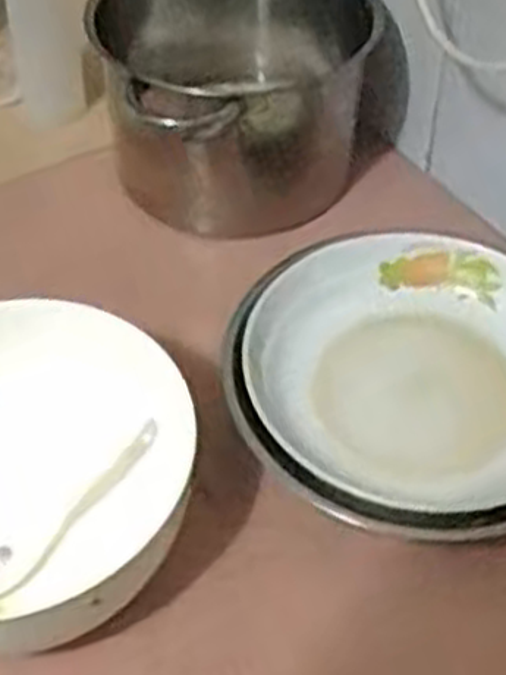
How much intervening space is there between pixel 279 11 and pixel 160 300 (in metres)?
0.226

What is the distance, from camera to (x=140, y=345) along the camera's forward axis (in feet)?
1.906

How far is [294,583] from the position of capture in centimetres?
56.4

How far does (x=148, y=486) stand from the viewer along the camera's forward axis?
0.597 metres

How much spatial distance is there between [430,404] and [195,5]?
35.9 cm

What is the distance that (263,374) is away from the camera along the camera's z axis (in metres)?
0.605

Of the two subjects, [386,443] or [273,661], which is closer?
[273,661]

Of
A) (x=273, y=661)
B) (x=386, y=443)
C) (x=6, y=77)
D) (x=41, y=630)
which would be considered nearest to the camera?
(x=41, y=630)

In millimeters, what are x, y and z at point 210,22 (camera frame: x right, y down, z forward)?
(-33, -242, 805)

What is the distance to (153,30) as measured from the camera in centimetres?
80.2

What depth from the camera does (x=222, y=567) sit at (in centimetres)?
56.5

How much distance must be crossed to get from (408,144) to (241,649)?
0.378 meters

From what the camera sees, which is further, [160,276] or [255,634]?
[160,276]

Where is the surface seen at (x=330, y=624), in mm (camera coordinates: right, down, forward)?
(38, 140, 550)

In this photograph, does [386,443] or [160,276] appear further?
[160,276]

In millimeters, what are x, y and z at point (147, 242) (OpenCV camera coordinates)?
(-73, -66, 740)

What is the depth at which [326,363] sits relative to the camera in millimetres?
631

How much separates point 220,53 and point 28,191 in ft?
0.654

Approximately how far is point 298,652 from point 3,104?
0.510 metres

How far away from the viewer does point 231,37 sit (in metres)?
0.825

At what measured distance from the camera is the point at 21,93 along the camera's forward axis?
851 mm

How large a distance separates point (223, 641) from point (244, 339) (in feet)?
0.525

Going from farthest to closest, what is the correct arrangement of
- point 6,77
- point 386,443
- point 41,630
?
1. point 6,77
2. point 386,443
3. point 41,630
